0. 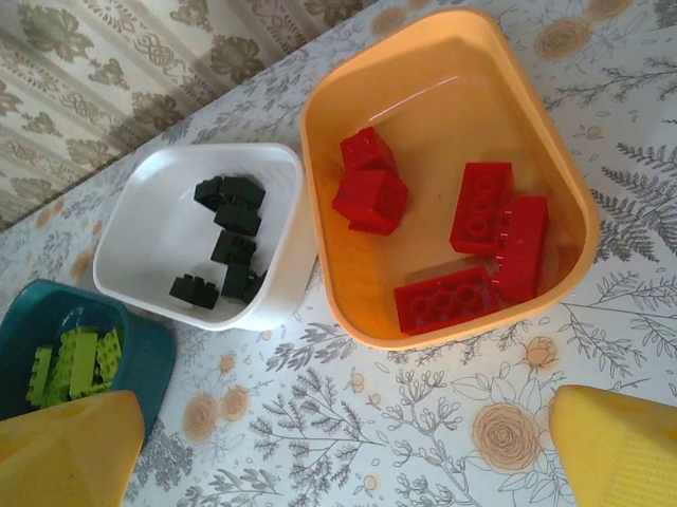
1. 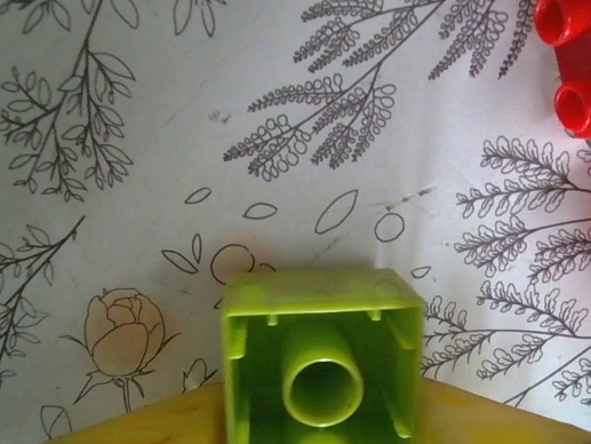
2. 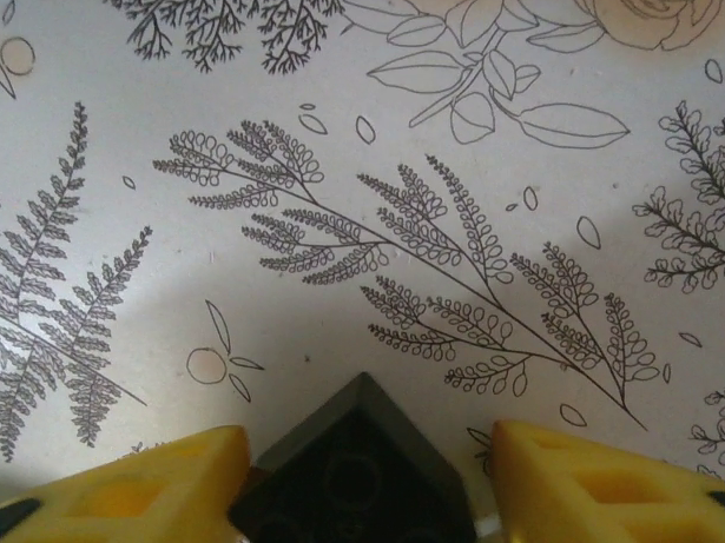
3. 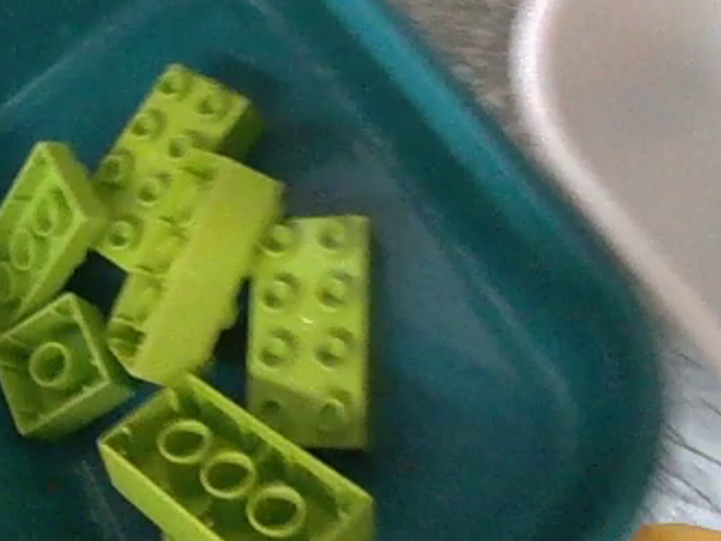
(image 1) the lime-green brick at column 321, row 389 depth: 8.2 cm.
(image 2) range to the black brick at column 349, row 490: 7.7 cm.
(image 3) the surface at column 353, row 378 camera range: 22.8 cm.
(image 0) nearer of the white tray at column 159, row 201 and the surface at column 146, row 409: The surface at column 146, row 409.
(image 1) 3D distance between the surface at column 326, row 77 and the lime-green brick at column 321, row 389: 5.8 cm.
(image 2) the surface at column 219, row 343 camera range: 9.5 cm.
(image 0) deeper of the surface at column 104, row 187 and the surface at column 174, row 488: The surface at column 104, row 187.
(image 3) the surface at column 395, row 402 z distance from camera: 24.1 cm.
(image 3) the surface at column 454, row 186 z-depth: 23.3 cm.
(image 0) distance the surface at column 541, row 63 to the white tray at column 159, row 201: 40.7 cm.
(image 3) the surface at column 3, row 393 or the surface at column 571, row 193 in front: The surface at column 571, row 193.
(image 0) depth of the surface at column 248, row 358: 36.8 cm.
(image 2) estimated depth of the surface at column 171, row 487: 6.8 cm.
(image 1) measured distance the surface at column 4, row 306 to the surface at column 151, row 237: 3.2 cm.
